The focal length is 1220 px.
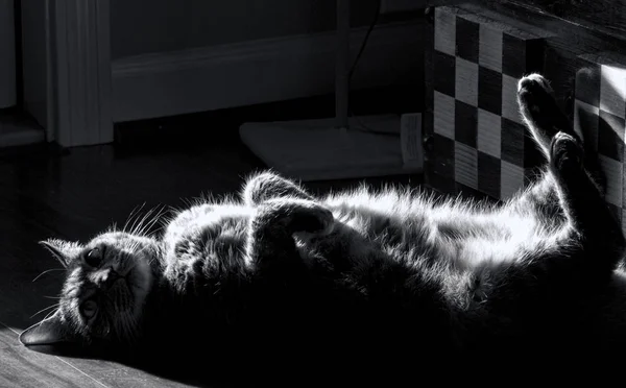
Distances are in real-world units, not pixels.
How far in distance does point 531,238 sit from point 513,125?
45 cm

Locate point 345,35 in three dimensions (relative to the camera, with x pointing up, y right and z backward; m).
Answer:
(0.43, 0.09, -3.27)

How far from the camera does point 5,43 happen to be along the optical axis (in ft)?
11.2

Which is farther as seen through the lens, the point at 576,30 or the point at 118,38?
the point at 118,38

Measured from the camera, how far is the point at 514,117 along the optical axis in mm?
2488

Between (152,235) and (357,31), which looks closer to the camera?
(152,235)

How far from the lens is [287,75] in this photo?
3592mm

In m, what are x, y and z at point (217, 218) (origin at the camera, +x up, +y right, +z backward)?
(-0.04, -0.17, -2.18)

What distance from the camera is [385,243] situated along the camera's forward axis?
212 centimetres

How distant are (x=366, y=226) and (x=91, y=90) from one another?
140cm

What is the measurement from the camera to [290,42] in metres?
3.58

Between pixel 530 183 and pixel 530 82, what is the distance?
32 centimetres

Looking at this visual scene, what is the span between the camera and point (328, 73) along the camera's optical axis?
3650mm

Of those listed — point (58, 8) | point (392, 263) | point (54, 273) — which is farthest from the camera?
point (58, 8)

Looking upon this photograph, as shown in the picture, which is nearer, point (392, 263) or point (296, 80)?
point (392, 263)

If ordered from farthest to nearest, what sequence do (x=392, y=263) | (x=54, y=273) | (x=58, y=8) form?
(x=58, y=8) > (x=54, y=273) > (x=392, y=263)

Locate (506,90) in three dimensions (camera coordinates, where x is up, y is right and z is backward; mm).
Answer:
(213, 397, -2494)

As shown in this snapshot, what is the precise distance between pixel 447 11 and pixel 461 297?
82 cm

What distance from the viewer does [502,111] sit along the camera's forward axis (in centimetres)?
252

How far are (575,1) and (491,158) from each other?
39cm

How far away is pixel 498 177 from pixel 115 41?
4.24 ft

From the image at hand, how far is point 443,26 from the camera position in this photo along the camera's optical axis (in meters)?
2.63

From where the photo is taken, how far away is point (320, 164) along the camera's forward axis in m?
3.12
